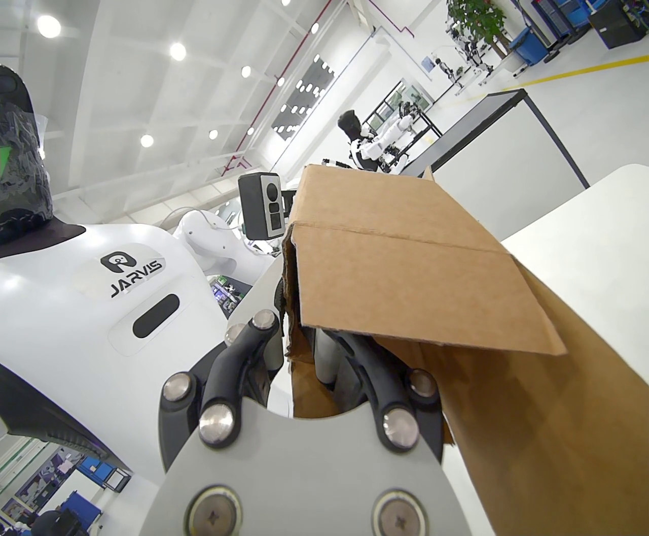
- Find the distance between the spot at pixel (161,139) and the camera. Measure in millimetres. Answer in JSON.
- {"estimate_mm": 4601}
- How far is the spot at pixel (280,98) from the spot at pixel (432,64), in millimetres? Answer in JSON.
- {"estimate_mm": 3921}
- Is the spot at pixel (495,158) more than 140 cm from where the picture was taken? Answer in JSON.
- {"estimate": false}
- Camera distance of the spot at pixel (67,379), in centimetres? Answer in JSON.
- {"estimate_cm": 22.2}
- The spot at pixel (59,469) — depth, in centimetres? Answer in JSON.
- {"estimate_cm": 351.0}
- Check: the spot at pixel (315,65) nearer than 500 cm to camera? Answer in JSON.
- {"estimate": false}
